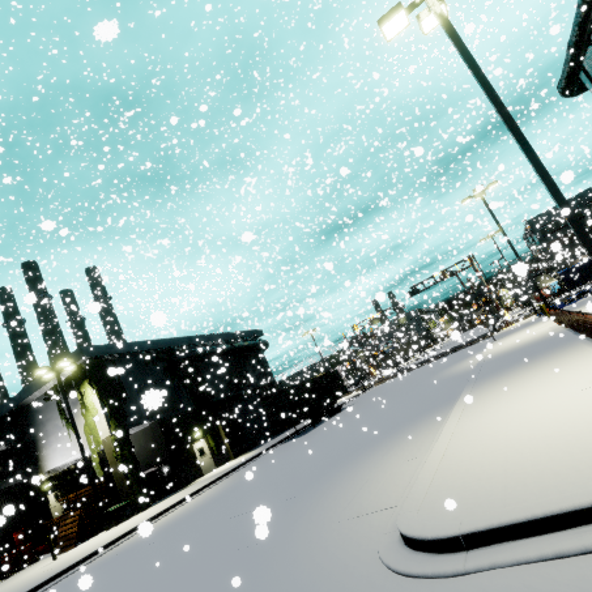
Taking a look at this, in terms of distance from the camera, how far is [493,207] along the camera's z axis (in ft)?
26.2

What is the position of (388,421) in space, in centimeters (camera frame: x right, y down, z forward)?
(404, 559, 1847)

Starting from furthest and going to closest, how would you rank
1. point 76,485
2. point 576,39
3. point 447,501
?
point 76,485
point 576,39
point 447,501

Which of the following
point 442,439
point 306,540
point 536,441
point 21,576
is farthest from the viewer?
point 21,576

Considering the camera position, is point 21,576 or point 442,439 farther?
point 21,576

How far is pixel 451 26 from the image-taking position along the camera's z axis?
1048 cm

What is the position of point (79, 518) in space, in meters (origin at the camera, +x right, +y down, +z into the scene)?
(-12.23, 12.53, 22.18)

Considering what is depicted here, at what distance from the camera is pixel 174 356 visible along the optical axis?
32.5 m

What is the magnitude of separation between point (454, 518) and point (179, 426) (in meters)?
27.8

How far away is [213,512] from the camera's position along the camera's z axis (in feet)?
49.0

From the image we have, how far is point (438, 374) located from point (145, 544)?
2276 centimetres

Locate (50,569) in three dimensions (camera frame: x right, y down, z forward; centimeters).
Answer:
(-1070, 1190, 1695)

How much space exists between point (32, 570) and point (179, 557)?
1656cm

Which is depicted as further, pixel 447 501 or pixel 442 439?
pixel 442 439

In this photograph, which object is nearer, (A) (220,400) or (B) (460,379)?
(B) (460,379)

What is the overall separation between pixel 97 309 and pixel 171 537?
11540mm

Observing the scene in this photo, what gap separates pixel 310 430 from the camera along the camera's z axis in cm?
3142

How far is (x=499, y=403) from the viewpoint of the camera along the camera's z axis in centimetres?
1113

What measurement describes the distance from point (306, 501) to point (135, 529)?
39.9 ft

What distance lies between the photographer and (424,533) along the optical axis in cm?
527

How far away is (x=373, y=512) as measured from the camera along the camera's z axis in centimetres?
841

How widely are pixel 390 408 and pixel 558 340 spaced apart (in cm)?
877

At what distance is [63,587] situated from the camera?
13.3 meters
